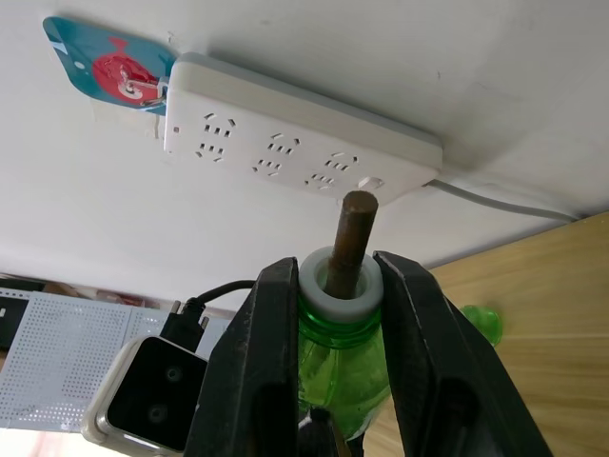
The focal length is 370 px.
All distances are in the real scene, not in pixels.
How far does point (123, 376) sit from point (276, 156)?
0.16m

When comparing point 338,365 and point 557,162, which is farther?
point 557,162

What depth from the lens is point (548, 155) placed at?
0.26 m

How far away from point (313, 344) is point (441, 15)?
6.36 inches

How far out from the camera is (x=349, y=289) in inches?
3.35

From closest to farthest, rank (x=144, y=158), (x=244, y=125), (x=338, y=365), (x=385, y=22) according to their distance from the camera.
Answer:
(x=338, y=365), (x=385, y=22), (x=244, y=125), (x=144, y=158)

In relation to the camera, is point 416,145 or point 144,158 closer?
point 416,145

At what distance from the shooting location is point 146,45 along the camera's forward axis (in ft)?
0.69

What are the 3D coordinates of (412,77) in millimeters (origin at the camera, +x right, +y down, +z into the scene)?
(61, -85, 208)

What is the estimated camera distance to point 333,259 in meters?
0.09

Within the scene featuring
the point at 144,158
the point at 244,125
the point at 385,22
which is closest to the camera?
the point at 385,22

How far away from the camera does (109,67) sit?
22.6cm

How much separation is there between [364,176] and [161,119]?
15.6 cm

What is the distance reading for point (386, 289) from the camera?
3.43 inches

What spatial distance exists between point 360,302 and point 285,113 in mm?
158

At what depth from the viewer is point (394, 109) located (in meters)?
0.23

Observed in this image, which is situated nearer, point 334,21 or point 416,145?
point 334,21

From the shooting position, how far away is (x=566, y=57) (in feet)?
0.60

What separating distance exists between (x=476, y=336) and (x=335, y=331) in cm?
3.1

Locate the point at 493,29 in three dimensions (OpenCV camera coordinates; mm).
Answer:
(90, -94, 173)

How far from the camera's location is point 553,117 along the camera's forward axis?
0.22 meters

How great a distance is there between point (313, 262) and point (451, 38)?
0.15 m

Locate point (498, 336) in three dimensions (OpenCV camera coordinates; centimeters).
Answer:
(20.5, 11.4, 39.0)
